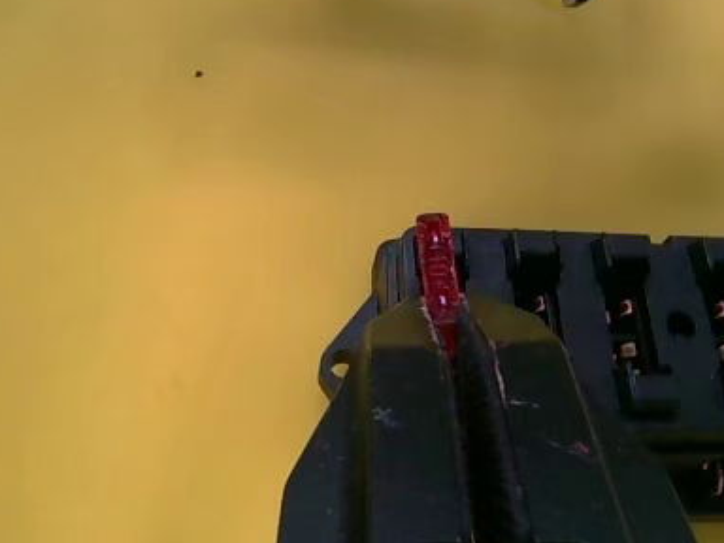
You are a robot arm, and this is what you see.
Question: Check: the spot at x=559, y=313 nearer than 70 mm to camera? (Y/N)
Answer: N

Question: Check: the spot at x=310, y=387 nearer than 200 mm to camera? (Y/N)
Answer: Y

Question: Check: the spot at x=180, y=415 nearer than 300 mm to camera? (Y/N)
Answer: Y

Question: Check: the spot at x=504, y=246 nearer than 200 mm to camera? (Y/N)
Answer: Y

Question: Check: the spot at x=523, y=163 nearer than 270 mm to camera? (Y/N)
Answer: Y

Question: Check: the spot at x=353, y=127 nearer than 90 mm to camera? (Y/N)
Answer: N

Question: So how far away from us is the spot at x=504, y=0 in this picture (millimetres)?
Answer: 180 mm

